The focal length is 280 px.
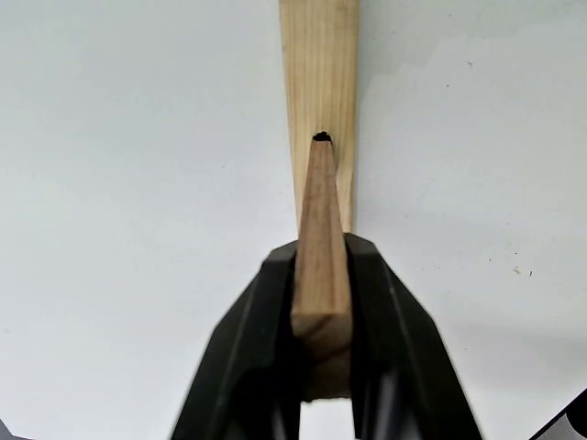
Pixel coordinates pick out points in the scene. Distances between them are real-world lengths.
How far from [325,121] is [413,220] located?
0.324 ft

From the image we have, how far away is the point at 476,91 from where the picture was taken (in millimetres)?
158

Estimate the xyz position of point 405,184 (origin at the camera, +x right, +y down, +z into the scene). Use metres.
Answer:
(0.064, -0.033, 0.184)

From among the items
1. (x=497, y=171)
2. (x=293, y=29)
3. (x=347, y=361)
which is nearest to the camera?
(x=347, y=361)

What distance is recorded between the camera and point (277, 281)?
0.218ft

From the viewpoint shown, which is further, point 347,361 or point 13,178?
point 13,178

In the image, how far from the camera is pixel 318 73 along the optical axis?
0.430ft

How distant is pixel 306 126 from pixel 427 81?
0.245ft

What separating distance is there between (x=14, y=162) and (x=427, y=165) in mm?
289

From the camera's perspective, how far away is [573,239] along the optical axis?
19.9cm

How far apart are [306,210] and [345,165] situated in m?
0.078

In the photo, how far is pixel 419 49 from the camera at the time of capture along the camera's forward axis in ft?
0.485

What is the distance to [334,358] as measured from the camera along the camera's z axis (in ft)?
0.206

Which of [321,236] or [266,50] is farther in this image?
[266,50]

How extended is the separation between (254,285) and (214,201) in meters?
0.150

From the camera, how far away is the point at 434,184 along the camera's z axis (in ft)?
0.602

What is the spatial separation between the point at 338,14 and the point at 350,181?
7.7 cm

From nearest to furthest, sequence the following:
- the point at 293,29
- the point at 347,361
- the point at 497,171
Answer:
the point at 347,361 < the point at 293,29 < the point at 497,171

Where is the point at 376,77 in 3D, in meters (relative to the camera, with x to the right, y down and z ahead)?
(0.037, -0.086, 0.153)

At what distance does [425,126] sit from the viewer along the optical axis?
16.7 centimetres

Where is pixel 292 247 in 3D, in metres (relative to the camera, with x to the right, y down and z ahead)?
(-0.005, 0.004, 0.078)

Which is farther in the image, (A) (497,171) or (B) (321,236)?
(A) (497,171)

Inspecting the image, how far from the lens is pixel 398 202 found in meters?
0.191
